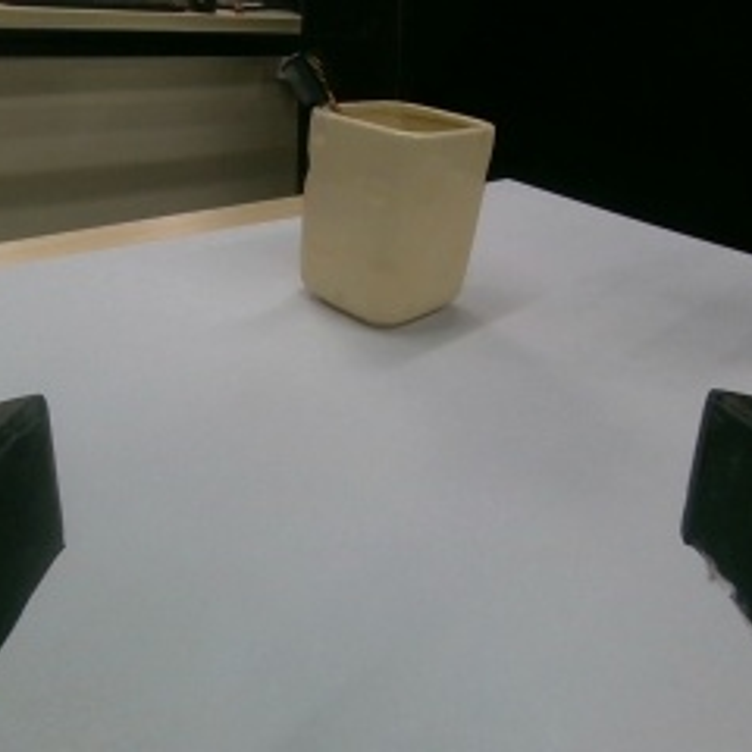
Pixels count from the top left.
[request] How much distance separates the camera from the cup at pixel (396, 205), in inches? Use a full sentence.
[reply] The range from the camera to the cup at pixel (396, 205) is 13.7 inches.
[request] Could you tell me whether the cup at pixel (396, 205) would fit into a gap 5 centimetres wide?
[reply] No.
